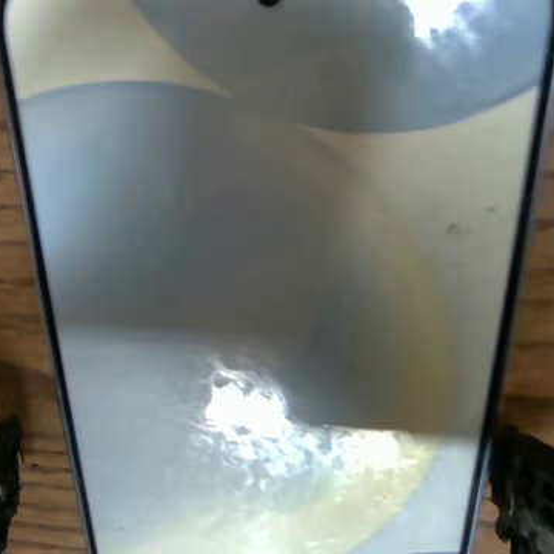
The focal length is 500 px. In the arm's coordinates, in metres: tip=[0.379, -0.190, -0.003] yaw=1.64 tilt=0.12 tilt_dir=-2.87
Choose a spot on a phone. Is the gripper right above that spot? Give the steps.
Phone: pixel (279, 151)
Spot straight below the gripper: (256, 454)
Offset right in the picture ≈ 0.003 m
Offset up in the picture ≈ 0.056 m
Picture right, in the arm's axes = (cos(yaw), sin(yaw)) = (cos(1.64), sin(1.64)) = (-0.069, 0.998)
Picture up, in the arm's axes = (-sin(yaw), cos(yaw)) = (-0.998, -0.069)
Move = offset right * picture right + offset up * picture up = 0.003 * (-0.069, 0.998) + 0.056 * (-0.998, -0.069) = (-0.056, -0.001) m
New position = tip + move = (0.379, -0.190) + (-0.056, -0.001) = (0.323, -0.191) m
Length of the move = sqrt((-0.056)^2 + (-0.001)^2) = 0.056 m
Lined up (within 0.02 m)? 0.056 >= 0.02, so no
